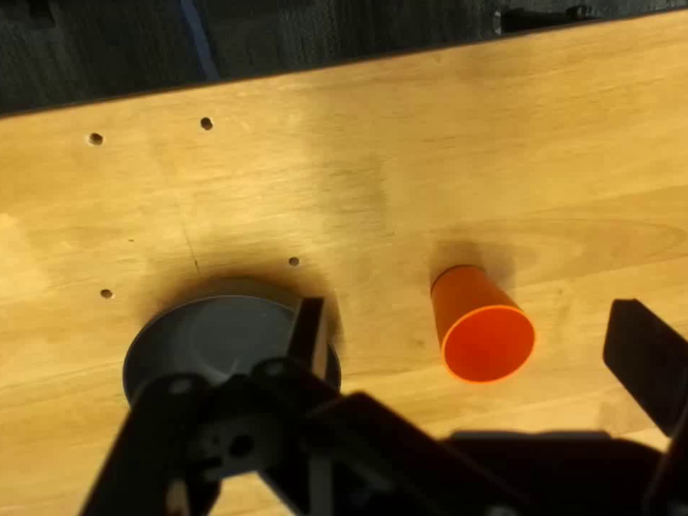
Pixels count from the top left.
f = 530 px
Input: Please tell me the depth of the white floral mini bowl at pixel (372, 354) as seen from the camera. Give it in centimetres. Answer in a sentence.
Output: I can't answer that: there isn't a white floral mini bowl in the photo.
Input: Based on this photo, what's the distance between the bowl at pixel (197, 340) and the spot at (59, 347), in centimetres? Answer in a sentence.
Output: The distance is about 11.9 centimeters.
